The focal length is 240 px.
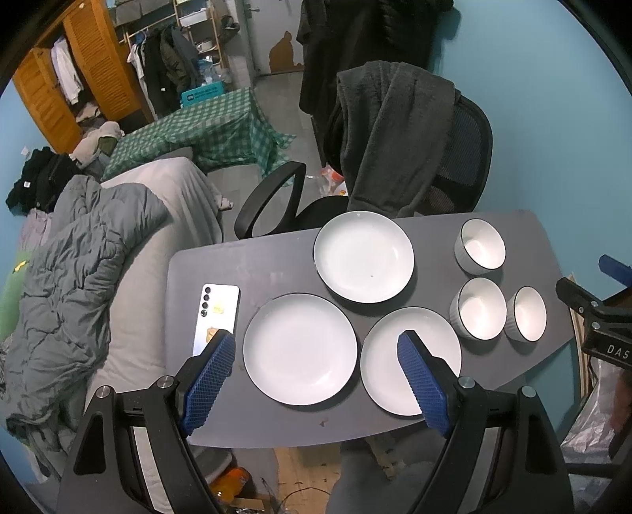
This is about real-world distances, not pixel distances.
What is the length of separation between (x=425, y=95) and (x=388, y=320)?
46.0 centimetres

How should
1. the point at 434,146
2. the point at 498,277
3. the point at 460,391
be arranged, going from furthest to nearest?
1. the point at 434,146
2. the point at 498,277
3. the point at 460,391

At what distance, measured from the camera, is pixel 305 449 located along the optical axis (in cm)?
82.4

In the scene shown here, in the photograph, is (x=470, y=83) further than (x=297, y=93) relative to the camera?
No

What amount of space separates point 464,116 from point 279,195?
1036 millimetres

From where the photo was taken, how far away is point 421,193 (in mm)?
556

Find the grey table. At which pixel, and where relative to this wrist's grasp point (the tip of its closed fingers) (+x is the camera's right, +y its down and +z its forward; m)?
(276, 260), offset (-0.067, -0.042, 0.280)

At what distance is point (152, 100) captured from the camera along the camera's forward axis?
1.213 m

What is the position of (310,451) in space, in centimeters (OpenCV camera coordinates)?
(-2.2, 79.7, 82.2)

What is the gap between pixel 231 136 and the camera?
47.08 inches

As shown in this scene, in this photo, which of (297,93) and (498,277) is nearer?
(498,277)

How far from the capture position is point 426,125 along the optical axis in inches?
16.90

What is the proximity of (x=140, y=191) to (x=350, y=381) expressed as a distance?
3.039 feet

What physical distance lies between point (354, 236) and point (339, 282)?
88 mm

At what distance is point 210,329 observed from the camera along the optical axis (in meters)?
0.359

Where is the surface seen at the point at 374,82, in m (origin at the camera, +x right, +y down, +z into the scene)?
(0.128, -0.397, 0.410)

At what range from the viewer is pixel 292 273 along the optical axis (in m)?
0.401

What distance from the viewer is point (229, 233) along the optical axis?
118.4 centimetres
